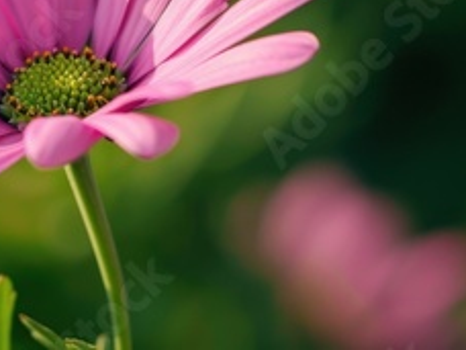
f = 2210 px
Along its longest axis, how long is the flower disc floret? It's 1.5 cm long.
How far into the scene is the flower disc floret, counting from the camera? 25.7 cm.
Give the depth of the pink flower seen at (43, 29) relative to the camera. Its depth is about 25.9 cm.
